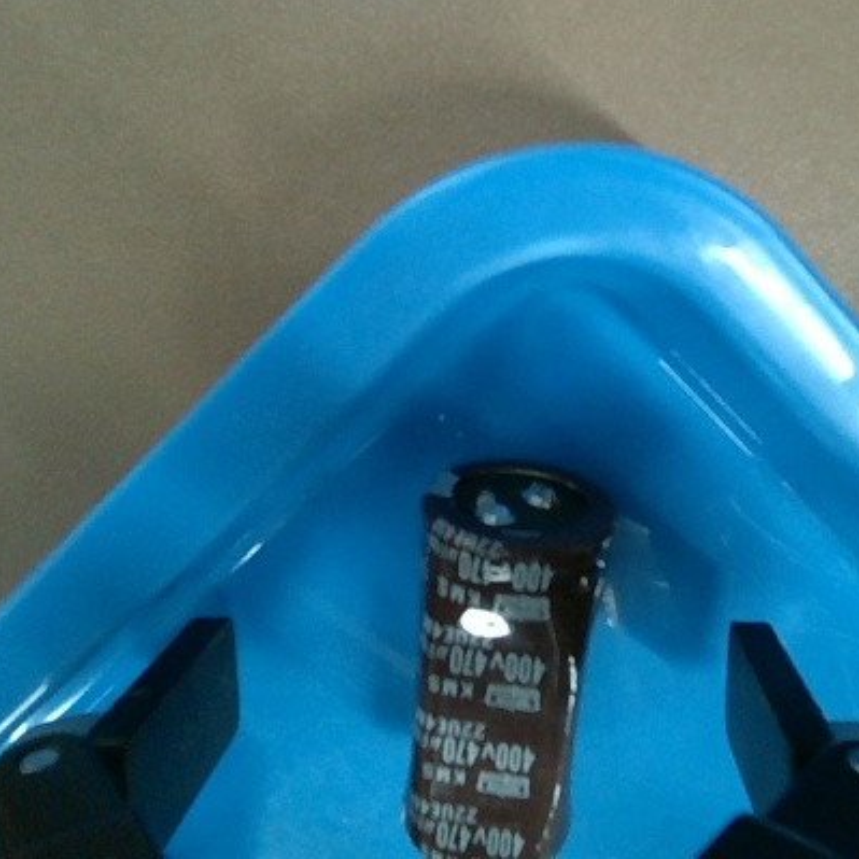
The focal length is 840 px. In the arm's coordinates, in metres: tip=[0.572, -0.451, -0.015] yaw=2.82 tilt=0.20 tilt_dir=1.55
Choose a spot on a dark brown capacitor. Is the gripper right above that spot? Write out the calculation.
Dark brown capacitor: pixel (502, 677)
Spot straight below the gripper: (482, 667)
Gap right in the picture ≈ 0.003 m
Gap up in the picture ≈ 0.026 m
Picture right, in the arm's axes = (cos(yaw), sin(yaw)) = (cos(2.82), sin(2.82)) = (-0.949, 0.316)
Picture up, in the arm's axes = (-sin(yaw), cos(yaw)) = (-0.316, -0.949)
Move = gap right × picture right + gap up × picture up = 0.003 × (-0.949, 0.316) + 0.026 × (-0.316, -0.949) = (-0.011, -0.024) m
New position = tip + move = (0.572, -0.451) + (-0.011, -0.024) = (0.561, -0.475) m
Distance to move = √((-0.011)² + (-0.024)²) = 0.026 m
Lined up (within 0.02 m)? 0.026 ≥ 0.02, so no
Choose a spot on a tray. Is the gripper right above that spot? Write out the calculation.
Tray: pixel (698, 233)
Spot straight below the gripper: (482, 667)
Gap right in the picture ≈ 0.028 m
Gap up in the picture ≈ 0.090 m
Picture right, in the arm's axes = (cos(yaw), sin(yaw)) = (cos(2.82), sin(2.82)) = (-0.949, 0.316)
Picture up, in the arm's axes = (-sin(yaw), cos(yaw)) = (-0.316, -0.949)
Move = gap right × picture right + gap up × picture up = 0.028 × (-0.949, 0.316) + 0.090 × (-0.316, -0.949) = (-0.055, -0.077) m
New position = tip + move = (0.572, -0.451) + (-0.055, -0.077) = (0.517, -0.528) m
Distance to move = √((-0.055)² + (-0.077)²) = 0.095 m
Lined up (within 0.02 m)? 0.095 ≥ 0.02, so no
